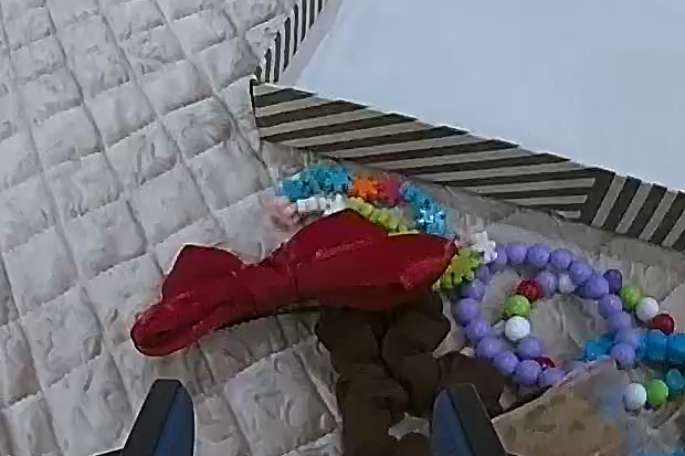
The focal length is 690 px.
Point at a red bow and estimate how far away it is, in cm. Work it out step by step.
Location: (339, 258)
Edge pixels: (153, 304), (453, 242)
Size in the image = sqrt((453 - 153)**2 + (304 - 242)**2) = 306 px
Actual size ~ 10.2 cm
Distance from the camera = focal length * actual size / size in the image = 690 * 10.2 / 306 = 23.0 cm
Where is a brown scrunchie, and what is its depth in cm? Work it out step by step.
Location: (382, 353)
Edge pixels: (337, 394), (485, 362)
Size in the image = sqrt((485 - 337)**2 + (394 - 362)**2) = 151 px
Actual size ~ 5.1 cm
Distance from the camera = focal length * actual size / size in the image = 690 * 5.1 / 151 = 23.3 cm
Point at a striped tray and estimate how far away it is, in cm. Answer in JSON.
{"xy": [652, 213], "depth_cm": 24.8}
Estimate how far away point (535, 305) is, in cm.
25.2
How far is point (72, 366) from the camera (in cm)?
24.4
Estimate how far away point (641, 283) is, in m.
0.255
